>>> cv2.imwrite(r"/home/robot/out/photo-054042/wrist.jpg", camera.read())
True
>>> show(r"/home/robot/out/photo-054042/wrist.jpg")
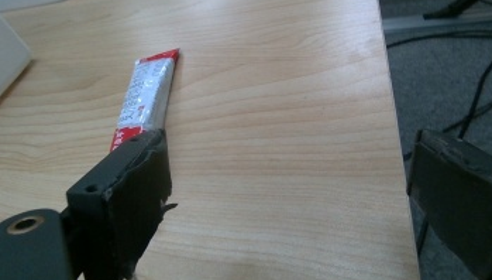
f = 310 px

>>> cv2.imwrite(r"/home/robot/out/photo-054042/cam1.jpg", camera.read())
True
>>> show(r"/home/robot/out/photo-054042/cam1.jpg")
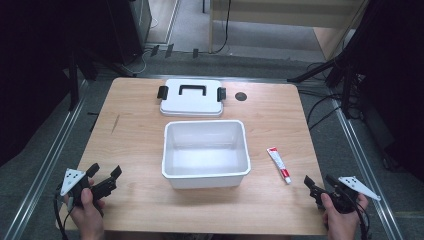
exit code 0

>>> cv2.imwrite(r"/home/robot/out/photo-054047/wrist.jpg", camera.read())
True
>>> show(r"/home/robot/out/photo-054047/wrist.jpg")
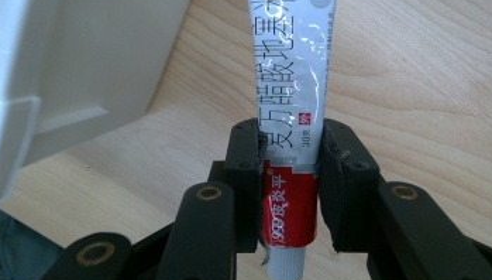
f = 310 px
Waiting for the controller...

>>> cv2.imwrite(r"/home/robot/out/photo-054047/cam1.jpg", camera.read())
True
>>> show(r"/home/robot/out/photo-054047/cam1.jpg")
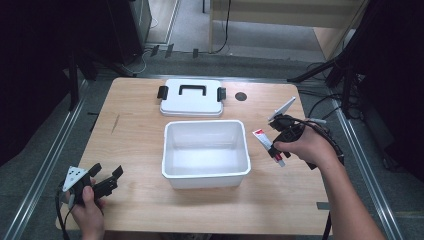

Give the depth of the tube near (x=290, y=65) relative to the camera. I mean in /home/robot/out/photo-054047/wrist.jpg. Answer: Roughly 8.7 centimetres.
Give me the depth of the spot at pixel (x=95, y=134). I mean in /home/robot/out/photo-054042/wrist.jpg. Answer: Roughly 19.6 centimetres.
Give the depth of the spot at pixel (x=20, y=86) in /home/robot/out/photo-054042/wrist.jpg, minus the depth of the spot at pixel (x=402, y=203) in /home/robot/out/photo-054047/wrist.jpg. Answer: 19.3 centimetres.
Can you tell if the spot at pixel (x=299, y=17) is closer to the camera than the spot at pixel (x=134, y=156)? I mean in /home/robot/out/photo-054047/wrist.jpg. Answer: Yes.
